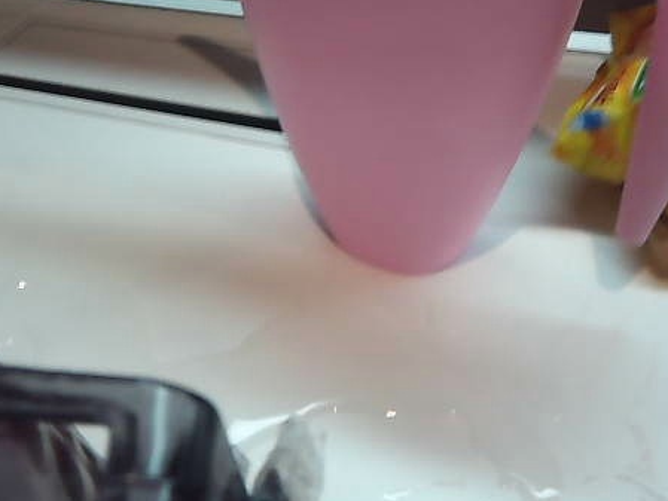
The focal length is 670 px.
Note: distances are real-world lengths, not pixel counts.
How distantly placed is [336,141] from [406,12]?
0.276ft

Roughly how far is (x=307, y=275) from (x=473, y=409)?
0.382 feet

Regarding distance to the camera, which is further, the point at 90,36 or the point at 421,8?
the point at 90,36

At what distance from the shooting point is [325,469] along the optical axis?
0.307 metres

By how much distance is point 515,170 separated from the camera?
0.425 meters

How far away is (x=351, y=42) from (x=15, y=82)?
1.331 ft

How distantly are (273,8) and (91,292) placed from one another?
0.684 feet

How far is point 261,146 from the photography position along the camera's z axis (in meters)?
0.463

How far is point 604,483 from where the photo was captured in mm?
293

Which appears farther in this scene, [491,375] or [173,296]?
[173,296]

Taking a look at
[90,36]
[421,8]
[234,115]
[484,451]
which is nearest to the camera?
[421,8]

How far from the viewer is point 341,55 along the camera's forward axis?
0.260 metres

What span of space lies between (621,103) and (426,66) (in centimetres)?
15.0

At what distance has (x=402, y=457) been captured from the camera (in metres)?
0.308

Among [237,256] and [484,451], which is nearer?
[484,451]

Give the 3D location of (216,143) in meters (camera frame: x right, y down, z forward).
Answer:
(-0.082, -0.075, 0.469)

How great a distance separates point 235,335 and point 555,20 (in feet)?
0.709

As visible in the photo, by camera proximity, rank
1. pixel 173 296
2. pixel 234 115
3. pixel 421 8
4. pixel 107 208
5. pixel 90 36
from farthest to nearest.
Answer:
pixel 90 36
pixel 234 115
pixel 107 208
pixel 173 296
pixel 421 8

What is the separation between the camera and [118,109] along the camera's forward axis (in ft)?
1.669

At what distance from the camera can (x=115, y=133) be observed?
48.8 centimetres

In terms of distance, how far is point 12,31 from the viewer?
60.8 cm

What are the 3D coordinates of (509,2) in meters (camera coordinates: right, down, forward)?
(0.060, -0.084, 0.229)

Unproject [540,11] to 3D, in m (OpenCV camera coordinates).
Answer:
(0.072, -0.084, 0.237)
